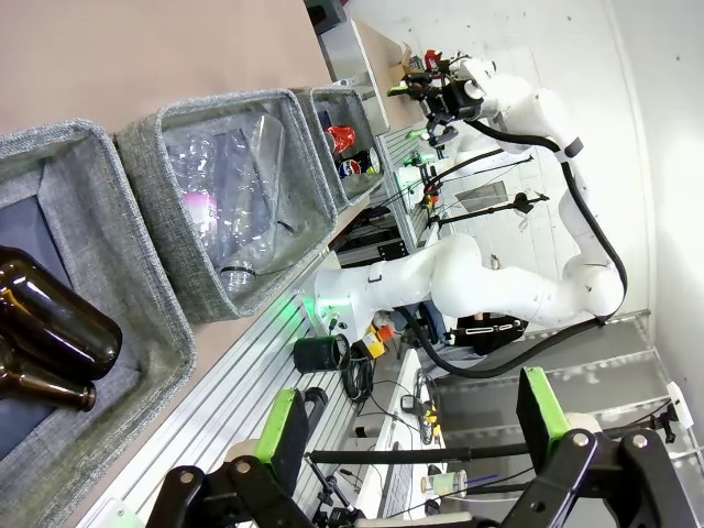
(1) From the camera's point of view, is the surface at x=691, y=286 or the surface at x=72, y=496 farther away?
Solution: surface at x=691, y=286
(2) From the camera's point of view, is the surface at x=42, y=118 or the surface at x=364, y=508 farther away?
Solution: surface at x=364, y=508
(3) From the camera's point of view, is the surface at x=677, y=204 or the surface at x=488, y=306 farther away?
Solution: surface at x=677, y=204
(4) i need the depth for the surface at x=663, y=507
Measure in meters. A rough figure will do.
Solution: 0.06
(5) How much is the distance from the surface at x=677, y=204 to the surface at x=42, y=118 (meters)? A rough figure will do.
Solution: 3.54
(6) Calculate the distance from the surface at x=364, y=508 to the surface at x=72, y=496. Measure in meters. A rough figure will do.
Solution: 0.74
